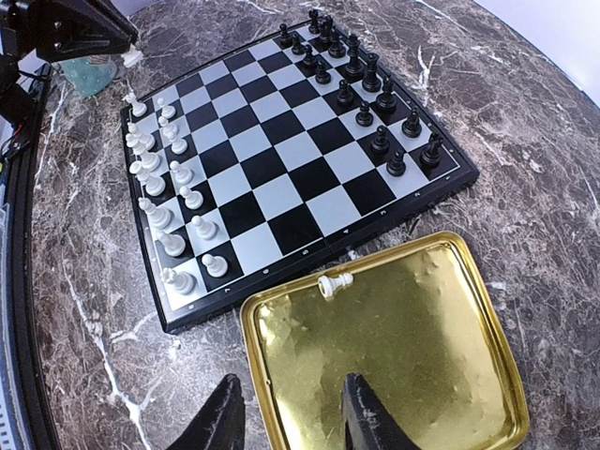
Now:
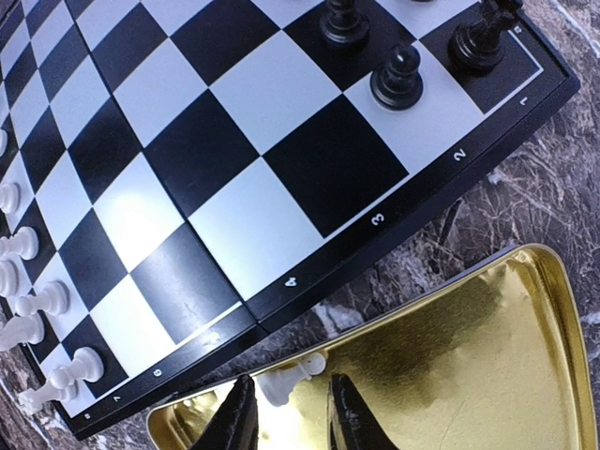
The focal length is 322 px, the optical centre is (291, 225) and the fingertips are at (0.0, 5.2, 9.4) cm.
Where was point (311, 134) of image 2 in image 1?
[362, 180]
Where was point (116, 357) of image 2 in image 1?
[239, 263]
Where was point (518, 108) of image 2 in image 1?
[445, 180]
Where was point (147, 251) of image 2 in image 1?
[280, 213]
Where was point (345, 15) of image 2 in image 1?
[381, 138]
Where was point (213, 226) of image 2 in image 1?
[316, 206]
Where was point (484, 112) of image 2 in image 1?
[429, 180]
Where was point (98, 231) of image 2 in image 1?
[252, 201]
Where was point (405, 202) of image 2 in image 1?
[394, 207]
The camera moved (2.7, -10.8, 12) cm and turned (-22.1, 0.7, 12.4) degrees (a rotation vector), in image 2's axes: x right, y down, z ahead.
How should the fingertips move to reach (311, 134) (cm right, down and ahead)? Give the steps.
Match in image 1: (362, 180)
Lens distortion: small
With the camera's turn undone = (362, 180) rotated by (22.1, -0.7, -12.4) degrees = (341, 23)
Shift in y = 23 - 134 = -111 px
Pixels from centre = 23 - 225 = -202 px
Depth = (focal length · move down - pixels from centre · move ahead) / shift = (322 · (-10.8) - (-202) · 12) / (-111) = (-3477.6 - (-2424)) / (-111) = -1053.6 / (-111) = 9.5 cm
Right of the camera = (x - centre x) · depth / focal length = (311 - 291) · 9.5 / 322 = 0.6 cm
Down from the camera = (y - centre y) · depth / focal length = (134 - 225) · 9.5 / 322 = -2.7 cm
Offset = (right, down, depth) - fingertips = (0.6, -2.7, 9.5) - (0.0, 5.2, 9.4) = (0.6, -7.9, 0.1) cm
Between the fingers? no
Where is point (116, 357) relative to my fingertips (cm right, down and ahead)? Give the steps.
Match in image 1: (239, 263)
Lens distortion: too large to triangulate
Estimated depth ≈ 11.1 cm
Right of the camera ≈ -7.2 cm
Down from the camera ≈ 5.4 cm
Offset = (right, down, depth) - fingertips = (-7.2, 5.4, 11.1) - (0.0, 5.2, 9.4) = (-7.2, 0.2, 1.7) cm
Between the fingers? no
